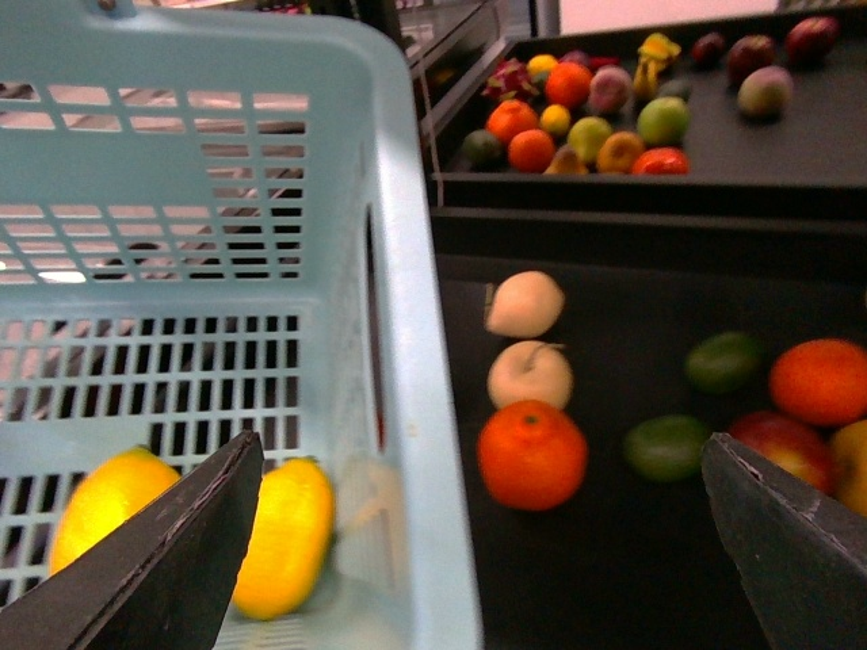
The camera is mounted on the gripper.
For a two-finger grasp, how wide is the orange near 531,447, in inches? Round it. 4 in
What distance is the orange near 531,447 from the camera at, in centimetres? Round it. 47 cm
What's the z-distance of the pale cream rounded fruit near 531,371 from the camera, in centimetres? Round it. 57 cm
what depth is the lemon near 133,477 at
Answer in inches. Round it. 11 in
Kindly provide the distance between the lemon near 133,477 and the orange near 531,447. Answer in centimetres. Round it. 30 cm
